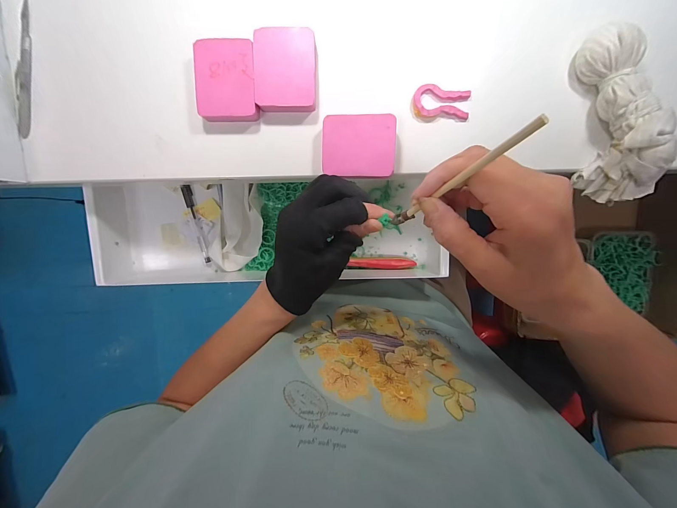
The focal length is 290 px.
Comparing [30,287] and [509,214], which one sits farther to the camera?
[30,287]

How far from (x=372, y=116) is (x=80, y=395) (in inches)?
67.41

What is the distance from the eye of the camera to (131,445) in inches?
7.90

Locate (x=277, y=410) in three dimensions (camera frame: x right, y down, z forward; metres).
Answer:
(-0.041, 0.105, 0.197)

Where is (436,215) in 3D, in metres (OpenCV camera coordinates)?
(0.062, -0.024, 0.183)

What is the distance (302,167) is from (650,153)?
1.044 feet

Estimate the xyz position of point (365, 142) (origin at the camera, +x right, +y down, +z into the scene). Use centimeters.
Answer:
(2.6, -10.8, 28.6)

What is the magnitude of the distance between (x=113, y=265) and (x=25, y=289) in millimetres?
1269

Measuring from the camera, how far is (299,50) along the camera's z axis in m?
0.275

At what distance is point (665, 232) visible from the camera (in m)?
0.524

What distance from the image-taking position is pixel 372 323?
306 mm

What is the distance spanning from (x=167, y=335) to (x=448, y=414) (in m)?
1.168

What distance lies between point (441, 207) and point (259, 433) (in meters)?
0.182

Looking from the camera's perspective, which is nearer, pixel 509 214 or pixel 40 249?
pixel 509 214

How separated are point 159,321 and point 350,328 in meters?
1.089

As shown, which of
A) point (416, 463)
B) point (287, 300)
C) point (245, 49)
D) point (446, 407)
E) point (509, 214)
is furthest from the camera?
point (245, 49)

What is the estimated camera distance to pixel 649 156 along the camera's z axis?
26.0 cm

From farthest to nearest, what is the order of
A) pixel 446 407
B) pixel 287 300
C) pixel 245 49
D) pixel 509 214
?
pixel 245 49 > pixel 287 300 > pixel 446 407 > pixel 509 214

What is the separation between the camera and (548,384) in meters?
0.541

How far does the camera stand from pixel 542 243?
0.506 feet

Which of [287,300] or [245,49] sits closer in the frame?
[287,300]

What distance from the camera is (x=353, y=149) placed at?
0.289 m

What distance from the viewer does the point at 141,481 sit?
0.168m
